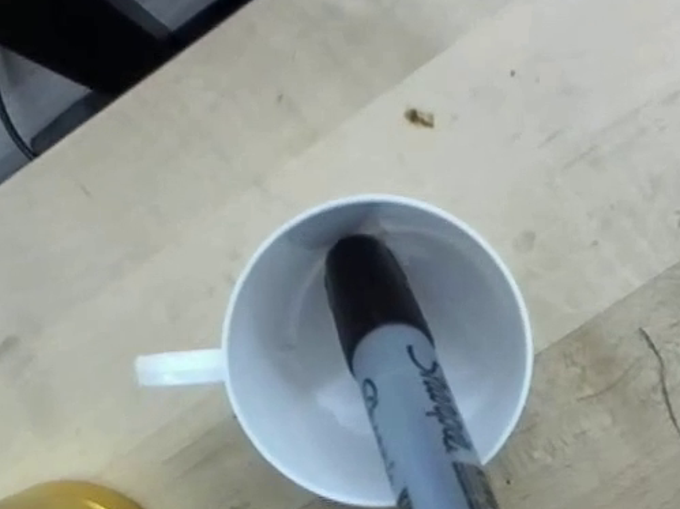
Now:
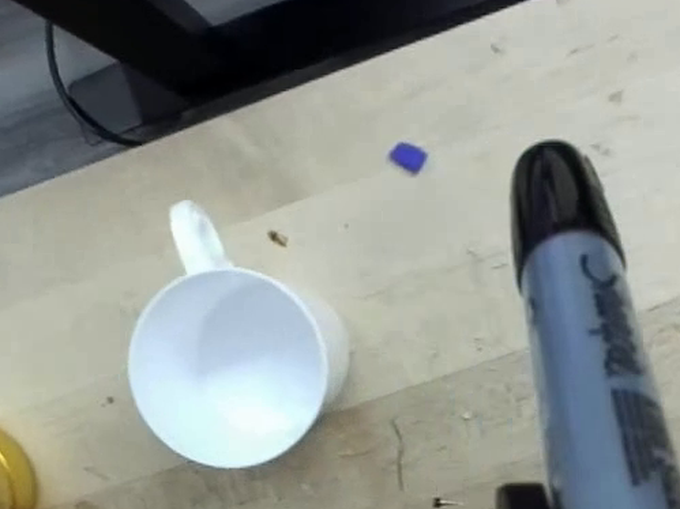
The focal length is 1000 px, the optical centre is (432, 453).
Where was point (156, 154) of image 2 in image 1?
[221, 45]
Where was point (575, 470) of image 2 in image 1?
moved
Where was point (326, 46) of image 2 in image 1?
hidden
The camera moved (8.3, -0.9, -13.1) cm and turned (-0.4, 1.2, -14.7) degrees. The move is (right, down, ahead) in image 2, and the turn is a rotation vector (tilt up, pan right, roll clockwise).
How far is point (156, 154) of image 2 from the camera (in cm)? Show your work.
Same point in image 1: (221, 45)
Lens distortion: small
Without the rotation = (221, 45) rotated by (0.4, -1.2, 14.7) degrees = (311, -8)
Shift in y = -8 - 154 = -162 px
Pixels from centre = -8 - 453 = -461 px
Depth = (focal length * move down - pixels from centre * move ahead) / shift = (1000 * (-0.9) - (-461) * (-13.1)) / (-162) = (-900 - 6039.1) / (-162) = -6939.1 / (-162) = 42.8 cm
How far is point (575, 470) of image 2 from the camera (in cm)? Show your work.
Same point in image 1: it moved, so can't triangulate
Depth by eye: about 15.7 cm
